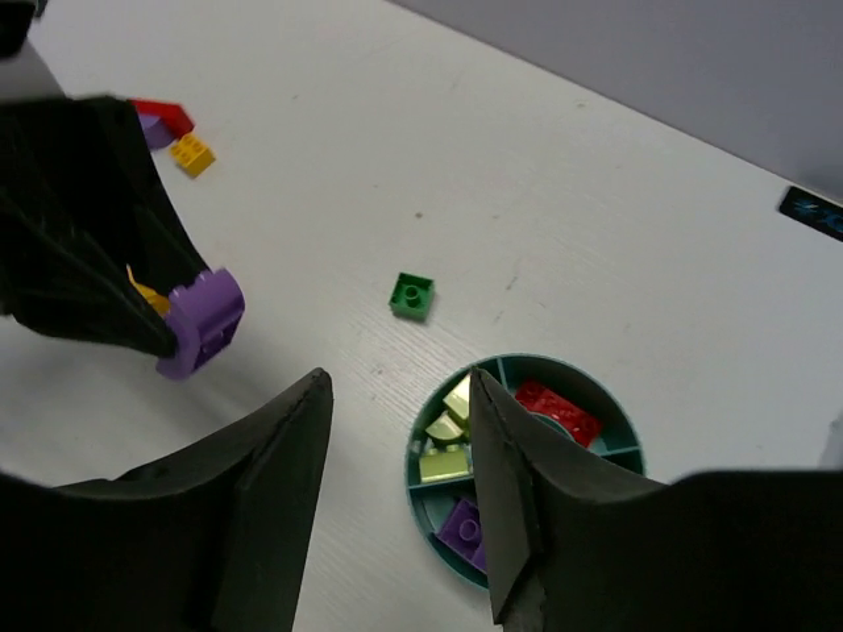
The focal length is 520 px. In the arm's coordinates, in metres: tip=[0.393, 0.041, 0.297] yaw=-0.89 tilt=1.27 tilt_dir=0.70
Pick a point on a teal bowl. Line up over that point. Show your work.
Teal bowl: at (435, 500)
Going straight down, the gripper lands at: (436, 467)
Gap right in the picture ≈ -0.003 m
Gap up in the picture ≈ -0.020 m
Picture right, in the arm's axes = (cos(yaw), sin(yaw)) = (cos(-0.89), sin(-0.89)) = (0.629, -0.777)
Picture up, in the arm's axes = (-sin(yaw), cos(yaw)) = (0.777, 0.629)
Move = gap right · picture right + gap up · picture up = -0.003 · (0.629, -0.777) + (-0.020) · (0.777, 0.629) = (-0.017, -0.010) m
New position = tip + move = (0.393, 0.041) + (-0.017, -0.010) = (0.376, 0.031) m
Distance to move = √((-0.017)² + (-0.010)²) = 0.01972 m
Lined up before moving (within 0.02 m)? 0.01972 < 0.02, so yes
